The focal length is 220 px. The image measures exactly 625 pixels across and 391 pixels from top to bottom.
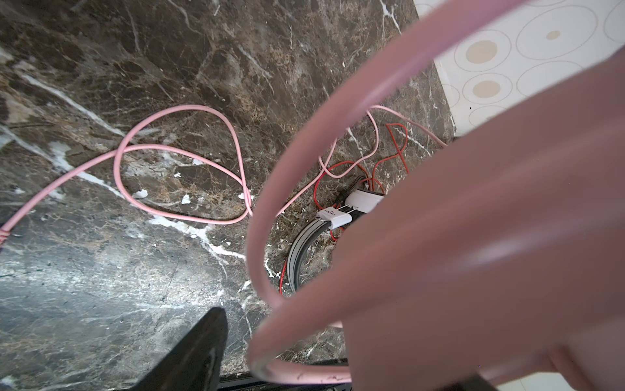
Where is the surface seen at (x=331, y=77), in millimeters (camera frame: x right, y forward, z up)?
(35, 340, 172)

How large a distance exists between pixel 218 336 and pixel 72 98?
0.211 meters

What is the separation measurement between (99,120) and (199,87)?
8.8cm

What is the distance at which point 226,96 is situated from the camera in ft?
0.797

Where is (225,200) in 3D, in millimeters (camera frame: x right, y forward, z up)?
(-101, 261, -6)

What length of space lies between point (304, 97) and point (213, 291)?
268 mm

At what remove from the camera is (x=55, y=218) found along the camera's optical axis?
6.86 inches

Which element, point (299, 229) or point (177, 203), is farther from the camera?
point (299, 229)

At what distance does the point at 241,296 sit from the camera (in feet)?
0.976

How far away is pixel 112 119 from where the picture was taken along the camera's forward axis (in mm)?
187

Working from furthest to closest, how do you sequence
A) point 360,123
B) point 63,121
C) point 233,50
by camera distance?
1. point 360,123
2. point 233,50
3. point 63,121

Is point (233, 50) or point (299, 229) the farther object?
point (299, 229)

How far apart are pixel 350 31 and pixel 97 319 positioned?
0.462 metres

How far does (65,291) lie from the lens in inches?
7.28

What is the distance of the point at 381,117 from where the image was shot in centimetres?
44.1

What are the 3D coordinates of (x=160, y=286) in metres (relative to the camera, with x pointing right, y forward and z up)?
(-0.157, 0.231, -0.089)

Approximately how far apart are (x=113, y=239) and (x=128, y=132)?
9.2cm

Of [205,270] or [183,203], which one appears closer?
[183,203]

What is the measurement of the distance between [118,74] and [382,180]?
0.445 meters

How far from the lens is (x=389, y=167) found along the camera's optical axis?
1.616 ft

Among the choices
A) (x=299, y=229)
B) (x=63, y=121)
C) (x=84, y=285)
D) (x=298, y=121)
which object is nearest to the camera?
(x=63, y=121)

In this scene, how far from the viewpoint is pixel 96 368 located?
0.680ft

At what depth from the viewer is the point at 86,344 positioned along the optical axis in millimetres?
200
